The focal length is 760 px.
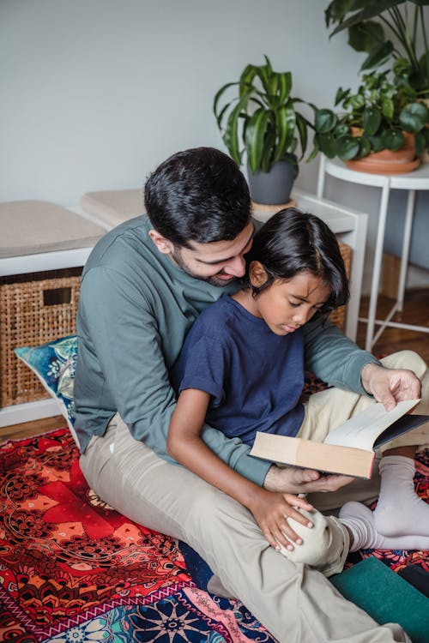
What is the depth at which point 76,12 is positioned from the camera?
2.12m

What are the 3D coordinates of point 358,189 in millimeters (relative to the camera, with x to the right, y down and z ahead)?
(536, -495, 2850)

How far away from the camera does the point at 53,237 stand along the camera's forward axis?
185 centimetres

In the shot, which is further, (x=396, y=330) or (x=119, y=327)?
(x=396, y=330)

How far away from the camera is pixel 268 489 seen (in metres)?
1.30

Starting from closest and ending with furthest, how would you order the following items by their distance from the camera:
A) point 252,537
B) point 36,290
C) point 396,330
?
point 252,537, point 36,290, point 396,330

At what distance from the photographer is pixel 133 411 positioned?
1.35m

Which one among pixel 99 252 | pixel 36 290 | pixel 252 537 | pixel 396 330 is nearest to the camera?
pixel 252 537

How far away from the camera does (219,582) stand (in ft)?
4.33

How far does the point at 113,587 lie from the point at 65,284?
2.64 ft

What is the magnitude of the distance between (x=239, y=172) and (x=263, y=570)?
2.12ft

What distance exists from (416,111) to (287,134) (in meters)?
0.39

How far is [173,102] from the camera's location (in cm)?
236

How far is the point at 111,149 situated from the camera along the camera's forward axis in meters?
2.30

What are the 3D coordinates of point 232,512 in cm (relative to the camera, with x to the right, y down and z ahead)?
(3, 31, 124)

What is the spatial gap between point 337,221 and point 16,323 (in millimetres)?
930

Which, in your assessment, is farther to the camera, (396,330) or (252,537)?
(396,330)

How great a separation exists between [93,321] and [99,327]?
0.06ft

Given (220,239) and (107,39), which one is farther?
(107,39)

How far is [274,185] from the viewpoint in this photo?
7.07 feet

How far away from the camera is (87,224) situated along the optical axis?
1957mm

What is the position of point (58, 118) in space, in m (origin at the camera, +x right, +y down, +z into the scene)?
(-0.45, -0.58, 2.19)

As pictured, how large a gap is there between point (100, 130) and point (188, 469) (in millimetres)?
1281
